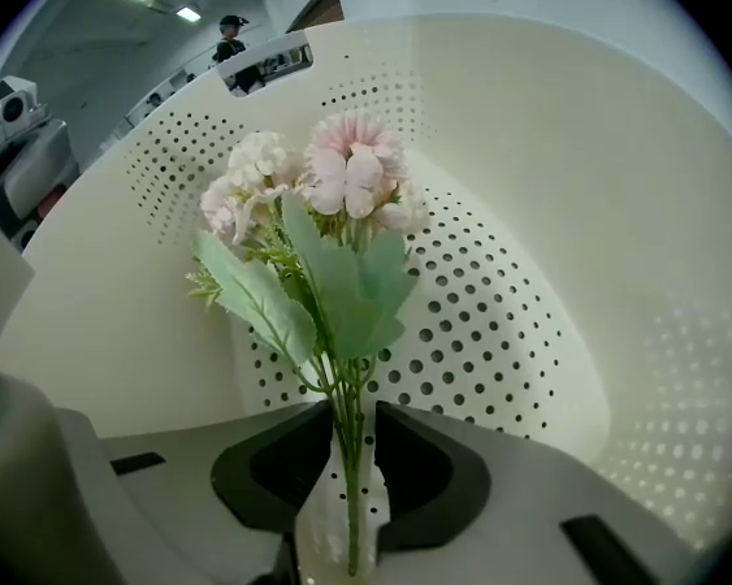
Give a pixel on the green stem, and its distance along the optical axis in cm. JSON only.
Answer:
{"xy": [350, 485], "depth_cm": 9.6}

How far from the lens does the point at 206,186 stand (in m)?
0.137

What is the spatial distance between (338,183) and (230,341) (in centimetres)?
13.0

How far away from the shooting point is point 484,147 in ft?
0.385

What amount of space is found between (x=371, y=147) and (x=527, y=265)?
0.449 feet

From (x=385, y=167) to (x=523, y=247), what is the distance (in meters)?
0.114

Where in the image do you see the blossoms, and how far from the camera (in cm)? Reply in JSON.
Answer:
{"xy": [329, 180], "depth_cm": 11.0}

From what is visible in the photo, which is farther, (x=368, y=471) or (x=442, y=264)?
(x=442, y=264)

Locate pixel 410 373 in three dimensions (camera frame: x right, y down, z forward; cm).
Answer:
(2.7, 4.8, 11.0)

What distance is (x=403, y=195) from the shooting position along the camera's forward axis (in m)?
0.125

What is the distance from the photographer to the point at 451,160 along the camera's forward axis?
0.154 m

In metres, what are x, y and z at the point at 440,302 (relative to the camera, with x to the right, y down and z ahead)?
(0.049, 0.006, 0.126)

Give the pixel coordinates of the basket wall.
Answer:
(564, 200)

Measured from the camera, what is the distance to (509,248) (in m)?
0.132

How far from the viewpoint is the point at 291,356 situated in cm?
8.8

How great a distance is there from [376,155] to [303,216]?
0.068 metres

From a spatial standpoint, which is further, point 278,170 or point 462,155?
point 462,155

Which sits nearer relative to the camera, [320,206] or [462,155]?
[320,206]

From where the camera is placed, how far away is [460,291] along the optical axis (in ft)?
0.417

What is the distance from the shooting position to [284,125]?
13.9 centimetres
